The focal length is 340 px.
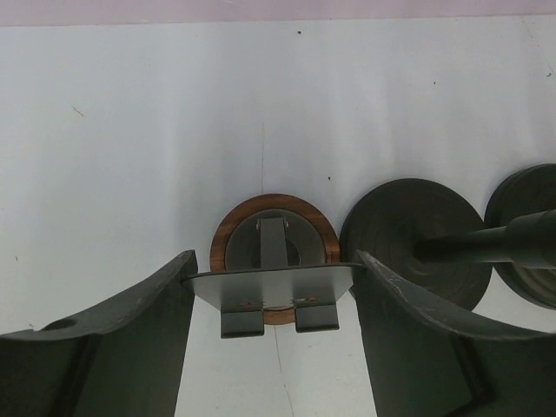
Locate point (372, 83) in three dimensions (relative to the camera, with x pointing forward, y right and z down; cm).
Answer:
(27.7, 7.5, -10.4)

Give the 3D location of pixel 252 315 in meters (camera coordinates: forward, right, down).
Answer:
(0.168, -0.014, 0.052)

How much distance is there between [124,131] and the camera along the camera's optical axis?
0.26m

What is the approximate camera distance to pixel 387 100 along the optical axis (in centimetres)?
27.5

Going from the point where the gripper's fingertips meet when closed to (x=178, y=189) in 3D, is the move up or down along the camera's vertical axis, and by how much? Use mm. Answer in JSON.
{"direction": "up", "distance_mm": 34}

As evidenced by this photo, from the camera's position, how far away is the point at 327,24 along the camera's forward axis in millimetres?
284

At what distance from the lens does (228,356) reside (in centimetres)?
23.7

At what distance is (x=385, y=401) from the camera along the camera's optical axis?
0.340 feet

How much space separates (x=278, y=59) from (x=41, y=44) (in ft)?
0.63

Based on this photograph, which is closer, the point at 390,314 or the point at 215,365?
the point at 390,314

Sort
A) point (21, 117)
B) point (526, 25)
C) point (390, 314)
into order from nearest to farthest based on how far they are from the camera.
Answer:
point (390, 314) → point (21, 117) → point (526, 25)

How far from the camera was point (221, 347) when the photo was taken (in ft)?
0.78

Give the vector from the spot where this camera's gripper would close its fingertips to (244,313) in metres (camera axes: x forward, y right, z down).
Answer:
(0.019, -0.016, 0.033)

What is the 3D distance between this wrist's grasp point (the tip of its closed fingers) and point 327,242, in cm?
9.9

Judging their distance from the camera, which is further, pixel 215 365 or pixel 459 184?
pixel 459 184

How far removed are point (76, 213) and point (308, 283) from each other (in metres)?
0.20

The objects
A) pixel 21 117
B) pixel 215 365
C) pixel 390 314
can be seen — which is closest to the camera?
pixel 390 314

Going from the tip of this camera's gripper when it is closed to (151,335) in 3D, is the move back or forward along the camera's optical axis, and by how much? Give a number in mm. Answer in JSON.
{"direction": "back", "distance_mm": 54}

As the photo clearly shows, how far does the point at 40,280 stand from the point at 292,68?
0.25m

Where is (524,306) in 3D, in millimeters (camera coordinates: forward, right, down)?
(252, 182, 71)

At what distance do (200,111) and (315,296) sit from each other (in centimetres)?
18.2

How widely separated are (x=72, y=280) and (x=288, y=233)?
159 millimetres

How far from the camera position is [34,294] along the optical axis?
0.784 feet

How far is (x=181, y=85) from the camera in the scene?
0.884 feet

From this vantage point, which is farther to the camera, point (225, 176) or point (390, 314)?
point (225, 176)

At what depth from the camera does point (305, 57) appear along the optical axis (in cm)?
27.8

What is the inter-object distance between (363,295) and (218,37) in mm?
244
